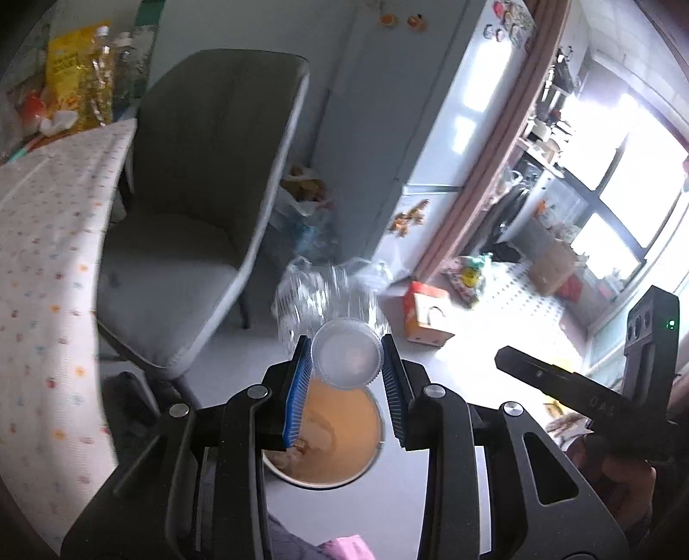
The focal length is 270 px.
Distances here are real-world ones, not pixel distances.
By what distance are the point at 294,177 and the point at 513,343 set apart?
1473 millimetres

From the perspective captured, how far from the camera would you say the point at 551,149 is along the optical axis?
1.245 meters

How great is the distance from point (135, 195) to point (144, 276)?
0.303 m

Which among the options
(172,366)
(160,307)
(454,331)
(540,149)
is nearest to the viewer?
(172,366)

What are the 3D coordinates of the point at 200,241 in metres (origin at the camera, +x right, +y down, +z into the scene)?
(-0.349, -0.084, 0.575)

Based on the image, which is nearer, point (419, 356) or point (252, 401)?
point (252, 401)

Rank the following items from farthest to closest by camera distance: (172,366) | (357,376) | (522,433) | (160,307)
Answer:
(160,307), (172,366), (357,376), (522,433)

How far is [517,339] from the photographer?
134.1 centimetres

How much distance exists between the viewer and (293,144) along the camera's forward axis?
103.8cm

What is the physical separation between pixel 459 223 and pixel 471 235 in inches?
17.00

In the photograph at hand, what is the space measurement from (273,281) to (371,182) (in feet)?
1.921

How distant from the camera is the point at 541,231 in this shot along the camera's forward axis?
2.091 meters

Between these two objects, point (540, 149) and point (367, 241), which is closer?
point (367, 241)

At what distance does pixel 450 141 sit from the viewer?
2.454 ft

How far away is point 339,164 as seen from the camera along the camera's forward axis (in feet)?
3.299

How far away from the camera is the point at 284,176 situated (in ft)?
3.326

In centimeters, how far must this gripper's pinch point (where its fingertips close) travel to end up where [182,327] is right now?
41.9

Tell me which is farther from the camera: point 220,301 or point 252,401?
point 220,301

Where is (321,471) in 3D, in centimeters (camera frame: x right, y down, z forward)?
(-5.1, 43.9, 47.4)

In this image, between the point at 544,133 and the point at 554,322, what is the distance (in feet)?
4.803

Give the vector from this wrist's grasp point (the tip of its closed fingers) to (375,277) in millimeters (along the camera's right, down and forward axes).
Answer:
(104, -28, 754)

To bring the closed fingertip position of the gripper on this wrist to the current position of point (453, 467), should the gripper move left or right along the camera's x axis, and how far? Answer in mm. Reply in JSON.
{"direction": "right", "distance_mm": 25}

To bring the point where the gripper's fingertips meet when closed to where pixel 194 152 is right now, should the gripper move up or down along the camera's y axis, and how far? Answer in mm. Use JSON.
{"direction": "up", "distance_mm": 343}

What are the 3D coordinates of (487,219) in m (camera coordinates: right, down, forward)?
(0.880, -0.343, 1.438)

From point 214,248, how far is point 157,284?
0.550 ft

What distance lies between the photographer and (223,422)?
0.192 feet

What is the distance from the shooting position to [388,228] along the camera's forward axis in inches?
36.13
